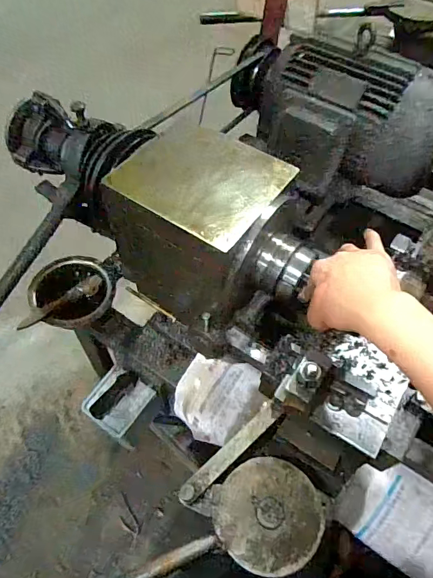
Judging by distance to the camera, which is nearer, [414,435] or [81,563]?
[414,435]

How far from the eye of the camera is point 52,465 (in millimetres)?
1256

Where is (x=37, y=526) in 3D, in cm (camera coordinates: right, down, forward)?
(-50.5, 66.9, 116.5)

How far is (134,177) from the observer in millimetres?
461

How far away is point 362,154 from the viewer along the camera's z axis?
659mm

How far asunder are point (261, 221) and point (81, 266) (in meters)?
0.360

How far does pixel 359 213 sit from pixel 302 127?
33.6 centimetres

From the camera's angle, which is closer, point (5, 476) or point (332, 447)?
point (332, 447)

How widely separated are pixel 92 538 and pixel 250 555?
98.7 centimetres

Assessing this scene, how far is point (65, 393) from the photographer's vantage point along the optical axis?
4.533 ft

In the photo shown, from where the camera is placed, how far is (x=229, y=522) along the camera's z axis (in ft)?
1.292

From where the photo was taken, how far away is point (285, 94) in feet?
2.099

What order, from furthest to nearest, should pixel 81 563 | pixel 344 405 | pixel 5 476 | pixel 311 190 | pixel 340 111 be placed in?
1. pixel 5 476
2. pixel 81 563
3. pixel 311 190
4. pixel 340 111
5. pixel 344 405

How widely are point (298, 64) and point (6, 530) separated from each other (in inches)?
53.36

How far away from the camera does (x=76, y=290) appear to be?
678 mm

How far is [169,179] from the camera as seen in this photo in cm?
46.5

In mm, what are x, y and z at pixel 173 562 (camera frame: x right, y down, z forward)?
(-40, 252, 381)

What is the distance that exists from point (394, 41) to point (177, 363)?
114.9cm

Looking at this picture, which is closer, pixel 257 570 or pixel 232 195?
pixel 257 570

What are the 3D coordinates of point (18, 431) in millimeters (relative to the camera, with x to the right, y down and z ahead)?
(-633, 456, 1320)

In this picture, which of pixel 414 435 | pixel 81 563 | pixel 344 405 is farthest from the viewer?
pixel 81 563

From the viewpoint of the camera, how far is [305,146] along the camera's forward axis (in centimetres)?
63.1
